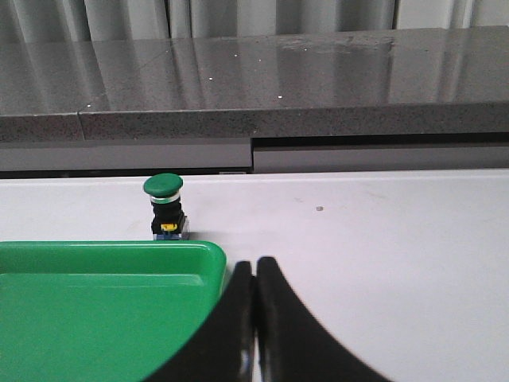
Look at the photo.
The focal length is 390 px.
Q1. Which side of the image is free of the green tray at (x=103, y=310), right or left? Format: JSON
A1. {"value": "right"}

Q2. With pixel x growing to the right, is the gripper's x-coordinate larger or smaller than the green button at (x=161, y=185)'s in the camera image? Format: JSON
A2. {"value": "larger"}

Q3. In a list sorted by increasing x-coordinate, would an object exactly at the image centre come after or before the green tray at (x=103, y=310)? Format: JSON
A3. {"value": "after"}

